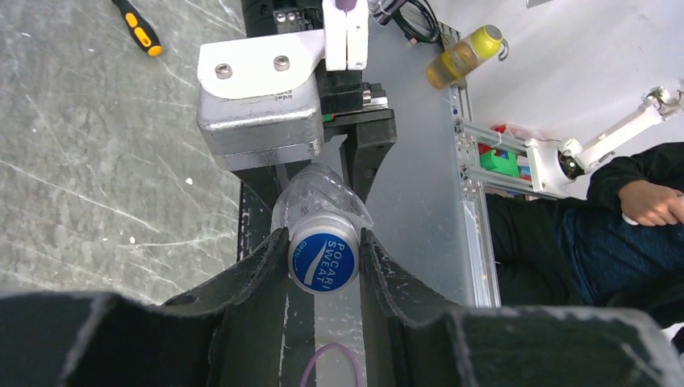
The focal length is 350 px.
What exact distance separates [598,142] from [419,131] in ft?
1.598

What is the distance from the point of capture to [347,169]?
227 millimetres

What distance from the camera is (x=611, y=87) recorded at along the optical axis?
1.656 metres

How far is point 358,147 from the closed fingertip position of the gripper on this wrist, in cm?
5.4

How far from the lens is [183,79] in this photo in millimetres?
528

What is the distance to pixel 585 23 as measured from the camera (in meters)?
1.319

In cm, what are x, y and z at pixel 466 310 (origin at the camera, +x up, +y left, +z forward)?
(-1.1, -1.2, 3.4)

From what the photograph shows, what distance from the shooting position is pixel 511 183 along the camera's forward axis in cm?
90.0

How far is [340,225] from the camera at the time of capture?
0.493 feet

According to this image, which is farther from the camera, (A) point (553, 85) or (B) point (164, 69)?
(A) point (553, 85)

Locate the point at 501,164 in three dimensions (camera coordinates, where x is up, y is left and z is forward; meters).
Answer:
(0.080, -0.417, 0.904)

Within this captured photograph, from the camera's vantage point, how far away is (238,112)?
11.5 centimetres

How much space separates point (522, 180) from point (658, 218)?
288 millimetres

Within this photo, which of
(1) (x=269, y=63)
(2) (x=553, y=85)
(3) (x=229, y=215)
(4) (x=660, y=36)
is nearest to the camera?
(1) (x=269, y=63)

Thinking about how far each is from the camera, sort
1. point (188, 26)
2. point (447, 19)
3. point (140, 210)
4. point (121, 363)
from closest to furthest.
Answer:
point (121, 363) < point (140, 210) < point (188, 26) < point (447, 19)

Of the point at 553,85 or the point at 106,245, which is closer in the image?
the point at 106,245

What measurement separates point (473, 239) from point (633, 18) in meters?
1.204

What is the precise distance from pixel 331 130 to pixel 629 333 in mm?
157

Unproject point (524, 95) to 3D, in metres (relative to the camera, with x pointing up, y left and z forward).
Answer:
(0.500, -0.917, 1.727)

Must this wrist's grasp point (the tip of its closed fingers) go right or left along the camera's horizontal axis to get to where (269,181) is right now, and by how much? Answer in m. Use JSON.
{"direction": "left", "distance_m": 0.036}

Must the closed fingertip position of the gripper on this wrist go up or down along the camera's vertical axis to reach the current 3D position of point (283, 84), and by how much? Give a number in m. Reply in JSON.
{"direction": "up", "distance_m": 0.056}

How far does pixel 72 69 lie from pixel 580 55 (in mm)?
1771

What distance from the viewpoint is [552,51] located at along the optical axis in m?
1.453

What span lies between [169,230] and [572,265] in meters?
0.989

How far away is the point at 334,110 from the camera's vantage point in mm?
127

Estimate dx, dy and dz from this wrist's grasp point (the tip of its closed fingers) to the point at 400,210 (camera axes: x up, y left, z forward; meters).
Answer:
(-0.013, -0.124, 0.543)
